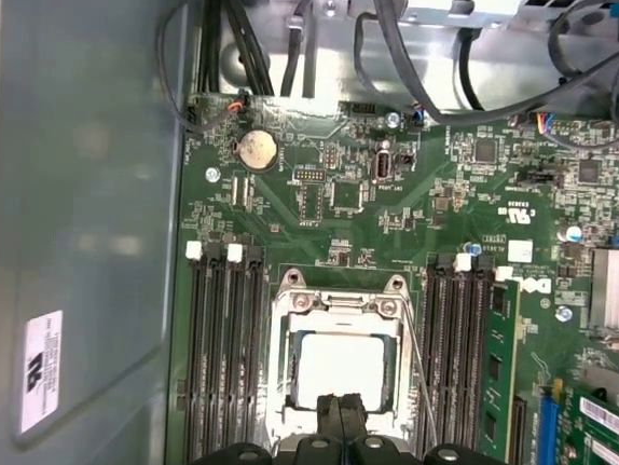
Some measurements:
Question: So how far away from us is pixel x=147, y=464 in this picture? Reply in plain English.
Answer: The depth is 21.6cm.

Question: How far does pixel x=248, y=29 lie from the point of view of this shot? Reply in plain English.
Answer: It's roughly 23.8cm from the lens.

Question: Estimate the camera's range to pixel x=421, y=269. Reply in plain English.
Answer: Roughly 23.0cm from the viewpoint.

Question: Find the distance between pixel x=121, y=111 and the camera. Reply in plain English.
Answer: Its depth is about 15.8cm.

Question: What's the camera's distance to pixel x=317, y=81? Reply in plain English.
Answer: 24.5cm or so.

